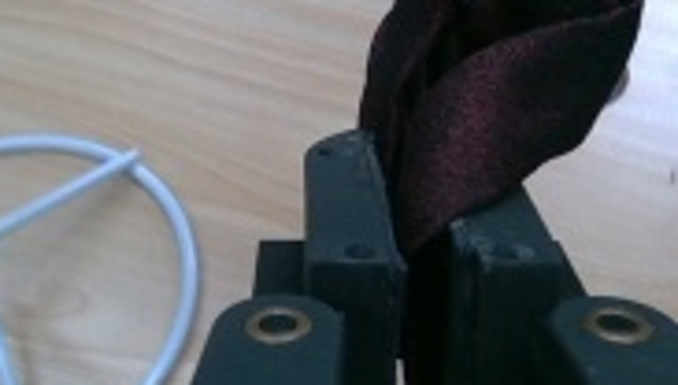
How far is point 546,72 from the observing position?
8.9 cm

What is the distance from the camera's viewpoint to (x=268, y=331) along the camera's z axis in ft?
0.249

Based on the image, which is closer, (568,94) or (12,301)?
(568,94)

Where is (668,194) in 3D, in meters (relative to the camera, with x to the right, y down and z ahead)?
(0.118, 0.001, 0.289)

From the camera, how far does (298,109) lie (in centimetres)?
31.5

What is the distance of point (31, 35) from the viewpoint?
1.132 ft

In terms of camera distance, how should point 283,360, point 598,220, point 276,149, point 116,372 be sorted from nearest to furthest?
point 283,360
point 116,372
point 598,220
point 276,149

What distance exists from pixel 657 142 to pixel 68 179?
221mm

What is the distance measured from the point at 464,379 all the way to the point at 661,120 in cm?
25.6

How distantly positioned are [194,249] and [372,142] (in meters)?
0.177

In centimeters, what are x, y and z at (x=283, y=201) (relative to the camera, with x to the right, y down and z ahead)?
(-2.0, 0.3, 28.9)

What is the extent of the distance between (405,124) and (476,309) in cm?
2.6

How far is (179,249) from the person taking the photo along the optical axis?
277mm

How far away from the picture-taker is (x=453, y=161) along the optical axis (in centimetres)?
9.1

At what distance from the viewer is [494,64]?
0.290 feet

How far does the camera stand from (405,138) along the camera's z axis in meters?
0.096

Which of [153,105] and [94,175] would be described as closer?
[94,175]

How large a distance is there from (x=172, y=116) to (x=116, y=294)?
0.079 meters

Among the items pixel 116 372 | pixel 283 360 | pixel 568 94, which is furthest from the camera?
pixel 116 372

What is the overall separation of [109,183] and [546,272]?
240 millimetres

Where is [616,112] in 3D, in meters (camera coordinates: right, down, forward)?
(0.108, -0.031, 0.312)

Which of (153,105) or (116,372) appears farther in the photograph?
(153,105)

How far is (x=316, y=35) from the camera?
1.112 ft
